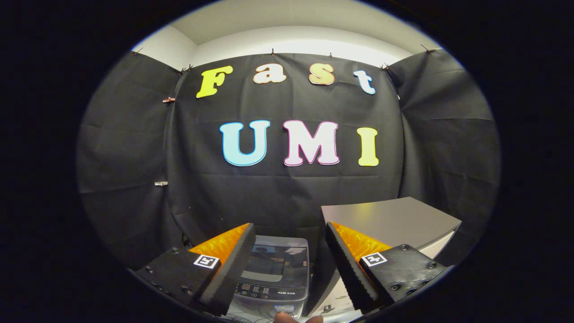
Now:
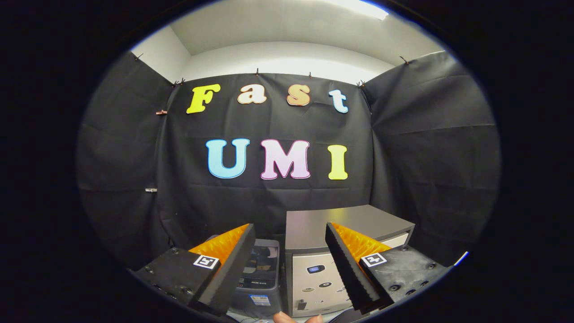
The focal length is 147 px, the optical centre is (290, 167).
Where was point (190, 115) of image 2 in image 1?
[200, 99]
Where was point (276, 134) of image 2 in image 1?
[300, 115]
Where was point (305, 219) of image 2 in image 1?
[347, 216]
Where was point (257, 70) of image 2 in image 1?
[272, 50]
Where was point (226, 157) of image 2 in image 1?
[243, 141]
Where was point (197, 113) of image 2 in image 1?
[209, 96]
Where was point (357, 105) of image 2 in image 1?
[384, 87]
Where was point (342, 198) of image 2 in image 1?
[372, 186]
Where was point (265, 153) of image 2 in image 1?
[288, 135]
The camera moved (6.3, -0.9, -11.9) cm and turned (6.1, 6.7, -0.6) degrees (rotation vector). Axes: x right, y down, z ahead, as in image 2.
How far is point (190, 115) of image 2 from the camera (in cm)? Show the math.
In image 1: (200, 99)
Lens distortion: too large to triangulate
Estimated depth ≈ 92.3 cm
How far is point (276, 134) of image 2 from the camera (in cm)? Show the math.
In image 1: (300, 115)
Lens distortion: too large to triangulate
Estimated depth ≈ 104.0 cm
